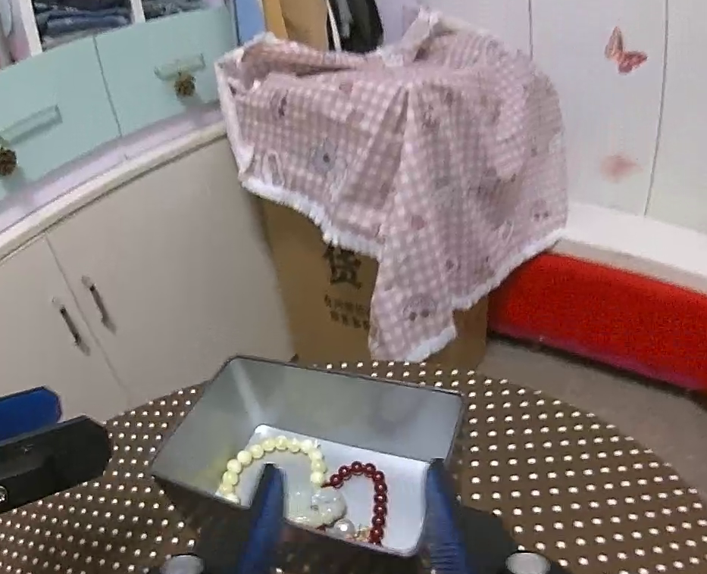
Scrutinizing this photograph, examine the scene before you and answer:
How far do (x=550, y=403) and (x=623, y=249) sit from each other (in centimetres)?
98.3

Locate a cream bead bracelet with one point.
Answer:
[273,446]

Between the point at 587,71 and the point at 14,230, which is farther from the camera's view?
the point at 587,71

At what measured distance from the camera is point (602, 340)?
1.166 metres

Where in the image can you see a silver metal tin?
[437,446]

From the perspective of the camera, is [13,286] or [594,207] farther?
[594,207]

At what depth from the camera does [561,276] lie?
115.0cm

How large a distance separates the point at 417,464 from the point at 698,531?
184 millimetres

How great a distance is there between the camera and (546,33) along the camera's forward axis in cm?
115.2

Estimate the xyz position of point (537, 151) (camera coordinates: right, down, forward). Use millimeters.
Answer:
(468, -363, 1114)

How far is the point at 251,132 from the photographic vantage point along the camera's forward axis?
0.964m

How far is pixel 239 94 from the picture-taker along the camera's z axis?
0.957m

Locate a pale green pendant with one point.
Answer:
(316,507)

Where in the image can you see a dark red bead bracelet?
(380, 495)

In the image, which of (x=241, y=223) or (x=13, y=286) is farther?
(x=241, y=223)

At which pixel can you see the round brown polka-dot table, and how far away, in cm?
(577,507), 22.6 cm

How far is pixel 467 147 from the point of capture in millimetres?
869

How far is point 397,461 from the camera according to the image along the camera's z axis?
0.271m

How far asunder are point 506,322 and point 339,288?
542 mm

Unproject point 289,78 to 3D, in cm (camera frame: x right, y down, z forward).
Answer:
(-13.3, -45.1, 92.9)

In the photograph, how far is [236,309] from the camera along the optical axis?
1130 millimetres

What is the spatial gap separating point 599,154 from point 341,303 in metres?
0.906
